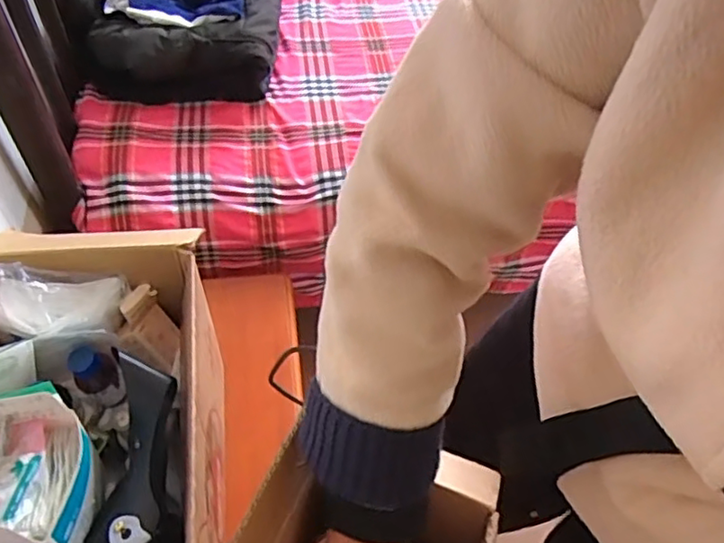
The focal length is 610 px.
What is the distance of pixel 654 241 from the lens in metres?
0.230

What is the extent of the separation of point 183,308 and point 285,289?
0.697 ft

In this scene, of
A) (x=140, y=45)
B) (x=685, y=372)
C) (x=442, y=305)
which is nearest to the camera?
(x=685, y=372)

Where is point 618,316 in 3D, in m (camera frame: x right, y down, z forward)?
(0.098, 0.017, 0.247)

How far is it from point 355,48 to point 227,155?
31.0 centimetres

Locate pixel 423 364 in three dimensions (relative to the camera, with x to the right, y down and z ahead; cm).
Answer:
(3.3, 5.1, 34.3)

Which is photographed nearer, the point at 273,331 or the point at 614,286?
the point at 614,286

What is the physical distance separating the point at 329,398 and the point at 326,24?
878 millimetres

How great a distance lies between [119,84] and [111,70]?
0.059m

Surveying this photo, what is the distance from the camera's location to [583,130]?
265 millimetres

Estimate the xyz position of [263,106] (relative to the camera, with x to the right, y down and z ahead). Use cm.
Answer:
(-15.9, -26.7, 96.5)

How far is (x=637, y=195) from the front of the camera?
0.750 ft

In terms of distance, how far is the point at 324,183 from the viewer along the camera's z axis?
0.908 m

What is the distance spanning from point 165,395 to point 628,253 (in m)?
0.472

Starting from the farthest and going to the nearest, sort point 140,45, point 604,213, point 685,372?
point 140,45 → point 604,213 → point 685,372

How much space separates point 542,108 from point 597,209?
0.161 ft

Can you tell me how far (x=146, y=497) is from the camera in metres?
0.555

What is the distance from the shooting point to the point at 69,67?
852mm

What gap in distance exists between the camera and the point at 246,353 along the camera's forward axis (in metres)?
0.851

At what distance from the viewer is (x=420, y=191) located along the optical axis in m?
0.290

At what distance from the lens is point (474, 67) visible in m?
0.261

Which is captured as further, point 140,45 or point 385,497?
point 140,45

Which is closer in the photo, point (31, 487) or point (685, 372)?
point (685, 372)
